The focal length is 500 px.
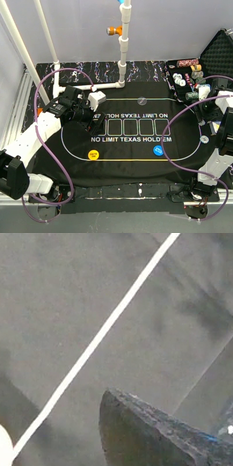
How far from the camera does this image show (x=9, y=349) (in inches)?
11.45

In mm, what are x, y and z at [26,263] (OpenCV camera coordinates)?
(-51, -50, 288)

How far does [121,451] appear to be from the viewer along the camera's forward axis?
0.139m

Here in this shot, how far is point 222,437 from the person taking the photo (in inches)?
15.30

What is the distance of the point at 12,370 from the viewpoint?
294 mm

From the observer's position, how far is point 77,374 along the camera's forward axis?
31.7cm

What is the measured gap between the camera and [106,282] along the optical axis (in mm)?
317

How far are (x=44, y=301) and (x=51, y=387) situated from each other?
5.3 cm

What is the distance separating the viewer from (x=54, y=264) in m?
0.298

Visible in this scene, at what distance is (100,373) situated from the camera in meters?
0.326

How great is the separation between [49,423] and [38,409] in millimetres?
12

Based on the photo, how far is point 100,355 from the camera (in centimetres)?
32.3

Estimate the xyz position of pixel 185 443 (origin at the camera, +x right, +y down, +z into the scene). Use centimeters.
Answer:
(1.2, 1.8, 10.7)

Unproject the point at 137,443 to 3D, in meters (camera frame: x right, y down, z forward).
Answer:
(0.004, 0.022, 0.128)
